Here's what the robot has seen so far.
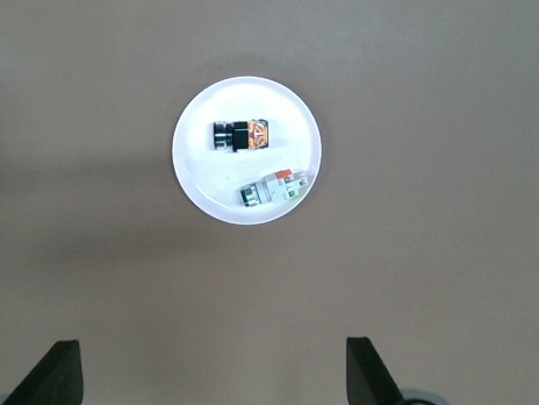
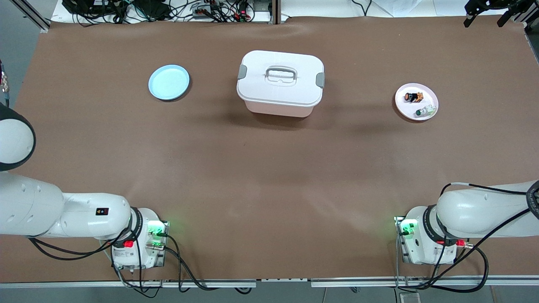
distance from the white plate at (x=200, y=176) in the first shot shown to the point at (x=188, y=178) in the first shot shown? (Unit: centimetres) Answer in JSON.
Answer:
{"estimate_cm": 1.5}
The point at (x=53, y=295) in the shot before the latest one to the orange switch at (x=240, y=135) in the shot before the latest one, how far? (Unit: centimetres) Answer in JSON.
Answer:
{"estimate_cm": 33.9}
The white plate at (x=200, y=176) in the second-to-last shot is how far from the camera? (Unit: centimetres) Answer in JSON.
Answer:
{"estimate_cm": 56.9}
